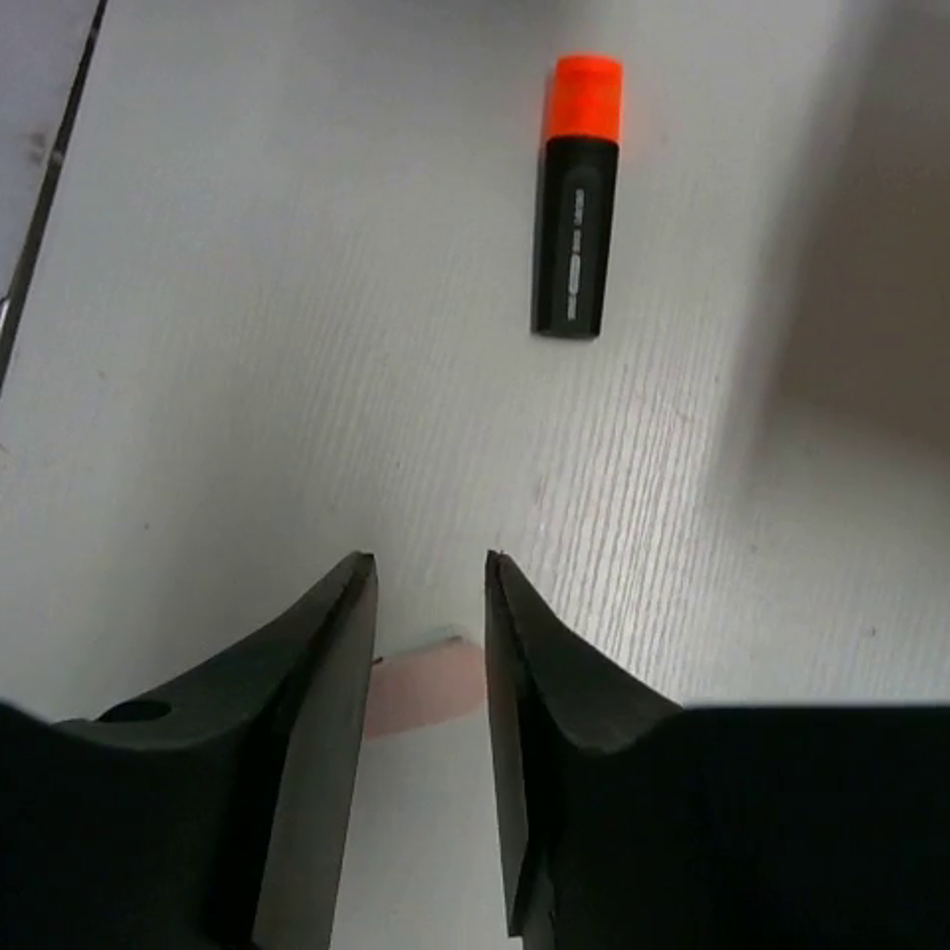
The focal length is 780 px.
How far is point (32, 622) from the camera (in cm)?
28.7
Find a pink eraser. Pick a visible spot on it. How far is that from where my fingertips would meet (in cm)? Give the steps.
Where the fingertips would meet: pixel (428, 573), depth ≈ 14.9 cm
Pink eraser: pixel (422, 683), depth ≈ 24.9 cm
Ahead = object depth - fingertip depth = 24.9 - 14.9 = 10.0 cm
Right of the fingertips ≈ -0.6 cm
Down from the fingertips ≈ 4.7 cm
Distance = √(ahead² + right² + down²) = √(10.0² + (-0.6)² + 4.7²) = 11.1 cm
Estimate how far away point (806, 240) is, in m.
0.298
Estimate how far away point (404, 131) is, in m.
0.301
